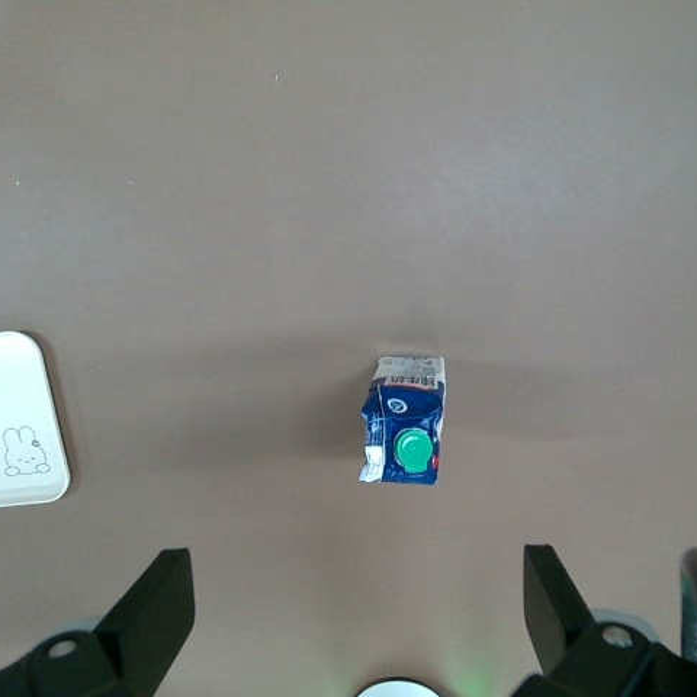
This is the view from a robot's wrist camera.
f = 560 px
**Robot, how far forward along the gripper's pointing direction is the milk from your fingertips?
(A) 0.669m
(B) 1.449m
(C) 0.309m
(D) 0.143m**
(C)

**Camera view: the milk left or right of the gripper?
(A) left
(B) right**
(B)

